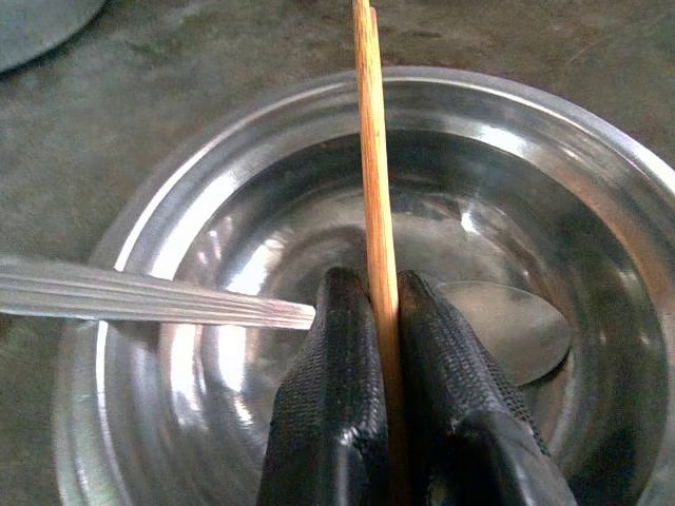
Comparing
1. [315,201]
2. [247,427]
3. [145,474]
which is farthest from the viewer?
[315,201]

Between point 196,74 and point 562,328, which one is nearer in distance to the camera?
point 562,328

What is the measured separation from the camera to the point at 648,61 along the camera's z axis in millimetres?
220

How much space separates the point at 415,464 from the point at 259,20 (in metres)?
0.274

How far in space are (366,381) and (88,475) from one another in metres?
0.076

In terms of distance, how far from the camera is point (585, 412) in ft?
0.389

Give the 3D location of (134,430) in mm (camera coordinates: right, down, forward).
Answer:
(-51, 45, 105)

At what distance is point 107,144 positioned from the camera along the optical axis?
217 millimetres

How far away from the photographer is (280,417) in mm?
62

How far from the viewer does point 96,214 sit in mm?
193

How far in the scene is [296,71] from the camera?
0.238m

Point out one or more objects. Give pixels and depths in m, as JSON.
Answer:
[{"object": "steel spoon", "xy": [159, 298], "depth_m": 0.116}, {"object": "steel bowl", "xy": [591, 211], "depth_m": 0.130}]

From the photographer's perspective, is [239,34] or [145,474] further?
[239,34]

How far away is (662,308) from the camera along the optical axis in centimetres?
11.0

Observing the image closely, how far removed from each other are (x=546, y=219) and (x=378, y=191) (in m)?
0.074

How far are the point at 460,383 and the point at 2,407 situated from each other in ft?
0.544

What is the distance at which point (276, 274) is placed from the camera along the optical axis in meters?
0.156

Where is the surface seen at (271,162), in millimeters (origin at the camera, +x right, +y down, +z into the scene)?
(-23, -30, 148)
